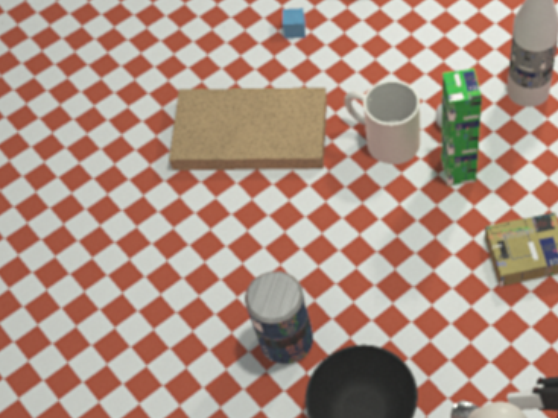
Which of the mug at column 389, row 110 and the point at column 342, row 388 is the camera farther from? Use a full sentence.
Of the mug at column 389, row 110 and the point at column 342, row 388, the one sitting further away is the mug at column 389, row 110.
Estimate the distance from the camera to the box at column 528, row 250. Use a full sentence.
The z-distance from the camera to the box at column 528, row 250 is 4.0 feet.
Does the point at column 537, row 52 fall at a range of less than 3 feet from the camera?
no
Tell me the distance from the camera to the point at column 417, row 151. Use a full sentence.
From the lens, the point at column 417, row 151 is about 4.5 feet away.
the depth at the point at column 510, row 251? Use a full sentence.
Measured from the camera, the point at column 510, row 251 is 4.0 feet away.
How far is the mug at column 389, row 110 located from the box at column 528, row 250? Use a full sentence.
From the mug at column 389, row 110 to the box at column 528, row 250 it is 0.9 feet.
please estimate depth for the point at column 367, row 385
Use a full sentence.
The camera is separated from the point at column 367, row 385 by 3.9 feet.
